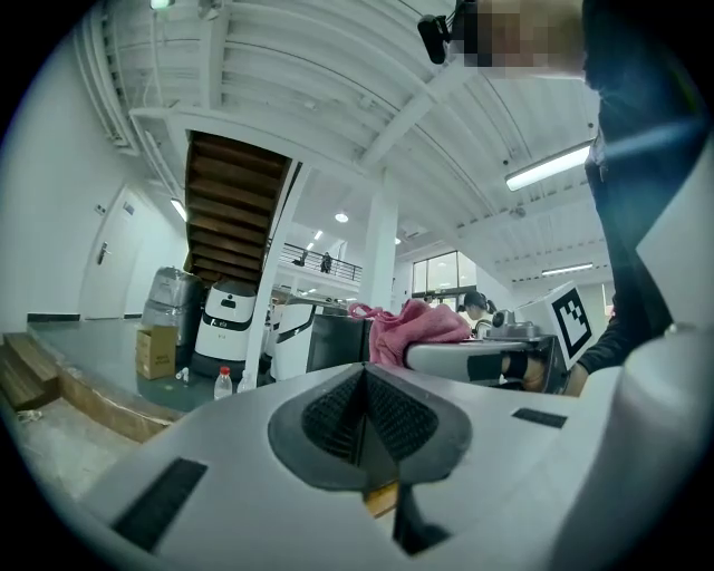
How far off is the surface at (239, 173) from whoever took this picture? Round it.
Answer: 1.6 metres
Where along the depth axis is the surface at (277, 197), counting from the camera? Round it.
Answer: 1.9 metres
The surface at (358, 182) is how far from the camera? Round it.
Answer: 1.7 metres
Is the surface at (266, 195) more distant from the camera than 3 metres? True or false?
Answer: False
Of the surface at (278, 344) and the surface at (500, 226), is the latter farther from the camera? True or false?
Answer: True
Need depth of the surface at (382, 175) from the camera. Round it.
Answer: 1.8 metres
